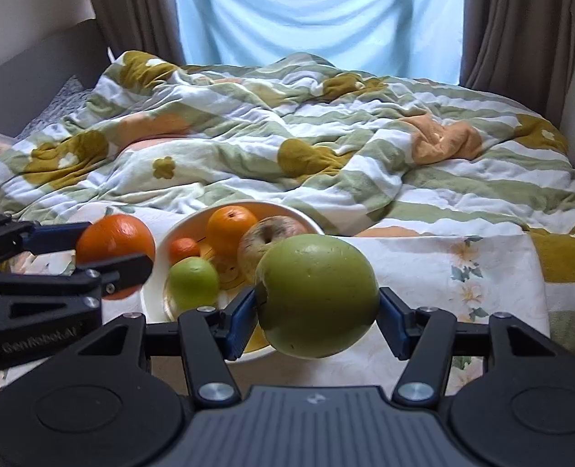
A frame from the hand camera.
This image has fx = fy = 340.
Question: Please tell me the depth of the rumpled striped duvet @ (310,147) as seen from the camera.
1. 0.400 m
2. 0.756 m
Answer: 2

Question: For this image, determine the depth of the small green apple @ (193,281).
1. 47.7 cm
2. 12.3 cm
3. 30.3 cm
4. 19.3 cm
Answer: 3

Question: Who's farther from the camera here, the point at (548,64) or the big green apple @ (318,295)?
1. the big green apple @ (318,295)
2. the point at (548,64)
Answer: 2

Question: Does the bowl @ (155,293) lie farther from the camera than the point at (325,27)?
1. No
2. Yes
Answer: 1

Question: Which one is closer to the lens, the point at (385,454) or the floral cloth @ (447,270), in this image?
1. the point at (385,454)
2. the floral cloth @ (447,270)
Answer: 1

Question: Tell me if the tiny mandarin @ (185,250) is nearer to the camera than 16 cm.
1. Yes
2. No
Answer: 2

